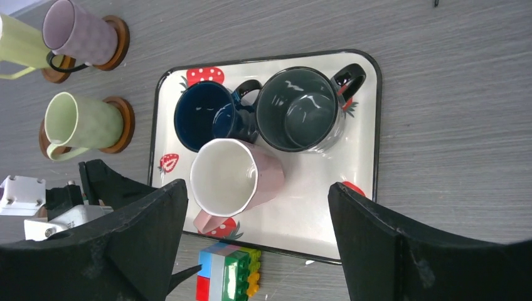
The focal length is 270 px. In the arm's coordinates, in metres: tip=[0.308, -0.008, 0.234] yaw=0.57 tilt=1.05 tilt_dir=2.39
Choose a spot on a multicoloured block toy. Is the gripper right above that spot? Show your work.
Multicoloured block toy: pixel (228, 275)
Where the gripper would land: (327, 187)
Error right in the picture ≈ -0.114 m
Error up in the picture ≈ -0.107 m
Picture right, in the arm's axes = (cos(yaw), sin(yaw)) = (cos(0.57), sin(0.57)) = (0.842, 0.540)
Picture up, in the arm's axes = (-sin(yaw), cos(yaw)) = (-0.540, 0.842)
Move = error right * picture right + error up * picture up = -0.114 * (0.842, 0.540) + (-0.107) * (-0.540, 0.842) = (-0.038, -0.152) m
Goal = tip + move = (0.308, -0.008) + (-0.038, -0.152) = (0.270, -0.160) m
Length of the move = sqrt((-0.038)^2 + (-0.152)^2) = 0.157 m
Lined up (within 0.02 m)? 0.157 >= 0.02, so no
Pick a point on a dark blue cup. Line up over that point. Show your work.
Dark blue cup: pixel (213, 116)
Where the gripper would land: (327, 187)
Error right in the picture ≈ -0.158 m
Error up in the picture ≈ 0.105 m
Picture right, in the arm's axes = (cos(yaw), sin(yaw)) = (cos(0.57), sin(0.57)) = (0.842, 0.540)
Picture up, in the arm's axes = (-sin(yaw), cos(yaw)) = (-0.540, 0.842)
Move = error right * picture right + error up * picture up = -0.158 * (0.842, 0.540) + 0.105 * (-0.540, 0.842) = (-0.190, 0.003) m
Goal = tip + move = (0.308, -0.008) + (-0.190, 0.003) = (0.118, -0.005) m
Length of the move = sqrt((-0.190)^2 + 0.003^2) = 0.190 m
Lined up before moving (within 0.02 m)? 0.190 >= 0.02, so no
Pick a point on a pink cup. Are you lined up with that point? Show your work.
Pink cup: pixel (237, 175)
Where the gripper would land: (327, 187)
Error right in the picture ≈ -0.105 m
Error up in the picture ≈ 0.015 m
Picture right, in the arm's axes = (cos(yaw), sin(yaw)) = (cos(0.57), sin(0.57)) = (0.842, 0.540)
Picture up, in the arm's axes = (-sin(yaw), cos(yaw)) = (-0.540, 0.842)
Move = error right * picture right + error up * picture up = -0.105 * (0.842, 0.540) + 0.015 * (-0.540, 0.842) = (-0.097, -0.044) m
Goal = tip + move = (0.308, -0.008) + (-0.097, -0.044) = (0.211, -0.052) m
Length of the move = sqrt((-0.097)^2 + (-0.044)^2) = 0.107 m
Lined up (within 0.02 m)? 0.107 >= 0.02, so no
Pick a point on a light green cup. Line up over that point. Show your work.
Light green cup: pixel (83, 121)
Where the gripper would land: (327, 187)
Error right in the picture ≈ -0.358 m
Error up in the picture ≈ 0.103 m
Picture right, in the arm's axes = (cos(yaw), sin(yaw)) = (cos(0.57), sin(0.57)) = (0.842, 0.540)
Picture up, in the arm's axes = (-sin(yaw), cos(yaw)) = (-0.540, 0.842)
Move = error right * picture right + error up * picture up = -0.358 * (0.842, 0.540) + 0.103 * (-0.540, 0.842) = (-0.357, -0.107) m
Goal = tip + move = (0.308, -0.008) + (-0.357, -0.107) = (-0.049, -0.115) m
Length of the move = sqrt((-0.357)^2 + (-0.107)^2) = 0.373 m
Lined up before moving (within 0.02 m)? 0.373 >= 0.02, so no
